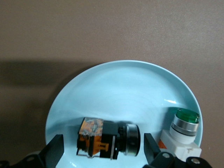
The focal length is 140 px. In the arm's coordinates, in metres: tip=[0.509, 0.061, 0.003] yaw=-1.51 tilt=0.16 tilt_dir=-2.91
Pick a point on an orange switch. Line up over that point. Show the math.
Orange switch: at (108, 139)
Where the gripper would land: (104, 136)
Error right in the picture: about 0.005 m
Error up in the picture: about 0.012 m (as if seen from straight overhead; perspective puts the point's pixel below the landing spot)
Picture right, in the arm's axes = (cos(yaw), sin(yaw)) = (cos(-1.51), sin(-1.51)) = (0.061, -0.998)
Picture up, in the arm's axes = (-sin(yaw), cos(yaw)) = (0.998, 0.061)
Move = error right * picture right + error up * picture up = 0.005 * (0.061, -0.998) + 0.012 * (0.998, 0.061) = (0.012, -0.004) m
Goal = tip + move = (0.509, 0.061) + (0.012, -0.004) = (0.521, 0.057) m
Length of the move = sqrt(0.012^2 + (-0.004)^2) = 0.013 m
Already lined up (within 0.02 m)? 0.013 < 0.02, so yes
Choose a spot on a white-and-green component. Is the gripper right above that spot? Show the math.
White-and-green component: at (182, 131)
Where the gripper would land: (104, 136)
Error right in the picture: about 0.086 m
Error up in the picture: about 0.013 m
Picture right, in the arm's axes = (cos(yaw), sin(yaw)) = (cos(-1.51), sin(-1.51)) = (0.061, -0.998)
Picture up, in the arm's axes = (-sin(yaw), cos(yaw)) = (0.998, 0.061)
Move = error right * picture right + error up * picture up = 0.086 * (0.061, -0.998) + 0.013 * (0.998, 0.061) = (0.018, -0.085) m
Goal = tip + move = (0.509, 0.061) + (0.018, -0.085) = (0.527, -0.024) m
Length of the move = sqrt(0.018^2 + (-0.085)^2) = 0.087 m
Lined up (within 0.02 m)? 0.087 >= 0.02, so no
